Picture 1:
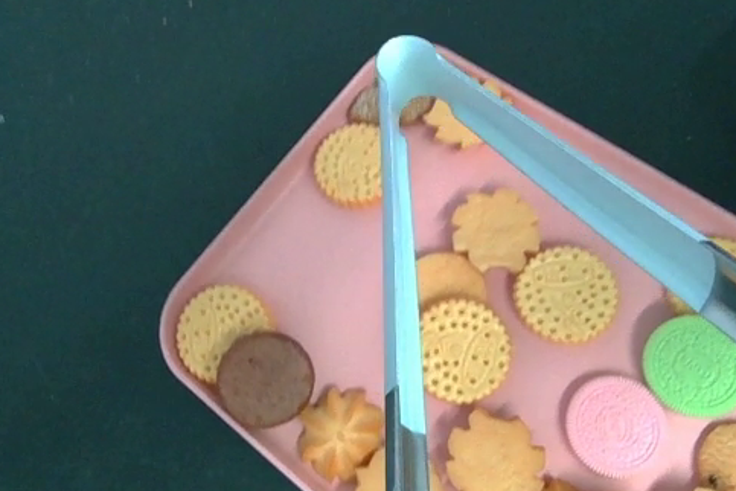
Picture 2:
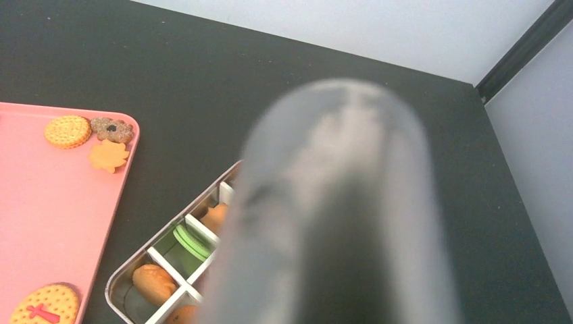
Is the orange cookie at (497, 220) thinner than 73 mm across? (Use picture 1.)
yes
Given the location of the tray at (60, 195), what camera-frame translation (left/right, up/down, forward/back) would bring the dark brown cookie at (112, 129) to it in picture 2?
27 mm left, 75 mm down, 49 mm back
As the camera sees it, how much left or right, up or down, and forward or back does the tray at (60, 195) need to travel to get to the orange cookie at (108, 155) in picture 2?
38 mm right, 43 mm up, 23 mm forward
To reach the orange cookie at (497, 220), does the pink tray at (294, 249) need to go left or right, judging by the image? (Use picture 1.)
right
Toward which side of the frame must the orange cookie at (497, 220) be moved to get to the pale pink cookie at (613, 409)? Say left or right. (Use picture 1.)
right
